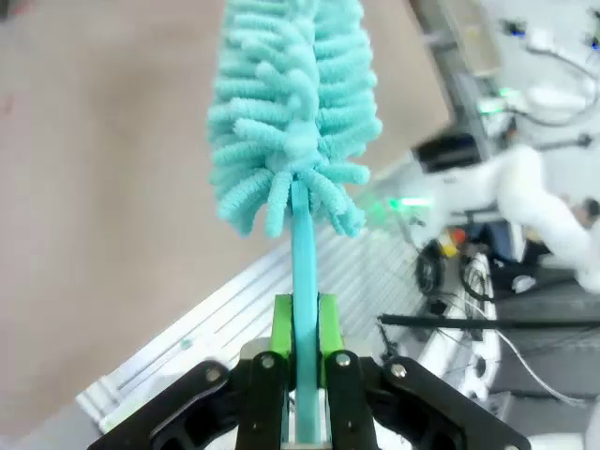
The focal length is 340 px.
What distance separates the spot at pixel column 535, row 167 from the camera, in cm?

69.7

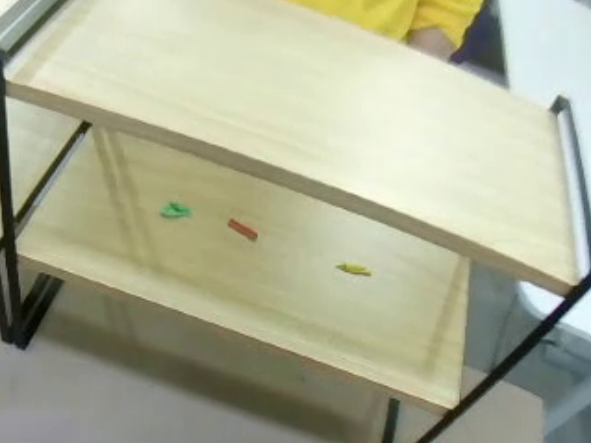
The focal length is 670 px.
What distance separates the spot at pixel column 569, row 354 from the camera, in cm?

179.7

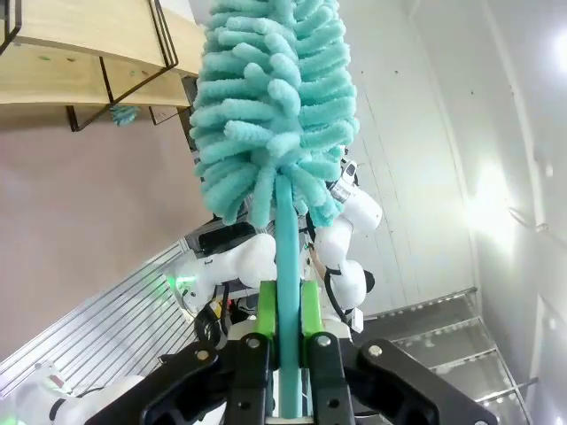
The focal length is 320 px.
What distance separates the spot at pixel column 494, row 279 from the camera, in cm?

290.6

